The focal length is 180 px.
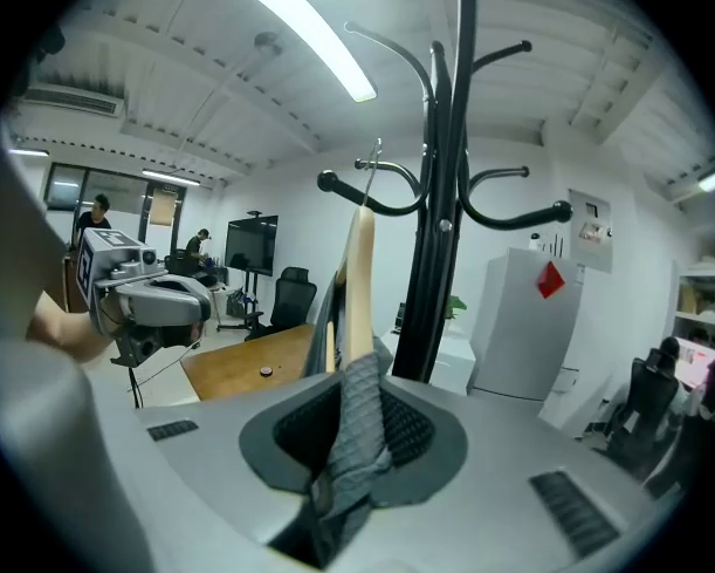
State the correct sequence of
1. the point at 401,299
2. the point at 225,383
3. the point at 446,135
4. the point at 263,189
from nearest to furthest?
1. the point at 446,135
2. the point at 225,383
3. the point at 401,299
4. the point at 263,189

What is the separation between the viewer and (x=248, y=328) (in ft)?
8.331

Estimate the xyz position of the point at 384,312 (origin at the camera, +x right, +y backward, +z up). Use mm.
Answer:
(260, -1686, -250)

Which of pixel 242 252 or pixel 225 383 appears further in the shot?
pixel 242 252

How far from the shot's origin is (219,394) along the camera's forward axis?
50.3cm

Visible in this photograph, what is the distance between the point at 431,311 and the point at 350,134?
246.7 centimetres

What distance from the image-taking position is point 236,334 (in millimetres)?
2335

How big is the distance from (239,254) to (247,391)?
226.7cm

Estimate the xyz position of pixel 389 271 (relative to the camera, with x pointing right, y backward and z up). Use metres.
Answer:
(0.300, -1.654, 0.144)

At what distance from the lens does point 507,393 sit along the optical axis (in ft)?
2.486

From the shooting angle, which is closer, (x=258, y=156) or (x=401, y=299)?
(x=401, y=299)

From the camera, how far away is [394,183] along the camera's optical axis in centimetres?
158.1

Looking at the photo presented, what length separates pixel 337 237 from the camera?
1919 mm

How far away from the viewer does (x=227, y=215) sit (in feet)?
10.684

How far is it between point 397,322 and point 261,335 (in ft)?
4.511

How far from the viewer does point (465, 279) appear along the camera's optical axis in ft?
4.373

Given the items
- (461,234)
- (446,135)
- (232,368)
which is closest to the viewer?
(446,135)

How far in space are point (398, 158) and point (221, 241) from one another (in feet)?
13.023

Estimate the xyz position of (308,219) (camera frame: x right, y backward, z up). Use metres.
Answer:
(-0.626, -2.121, 0.849)

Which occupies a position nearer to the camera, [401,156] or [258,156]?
[401,156]

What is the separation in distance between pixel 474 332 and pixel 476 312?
0.569 ft

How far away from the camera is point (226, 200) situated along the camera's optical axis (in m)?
3.340

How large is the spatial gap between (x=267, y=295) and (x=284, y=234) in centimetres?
94.2
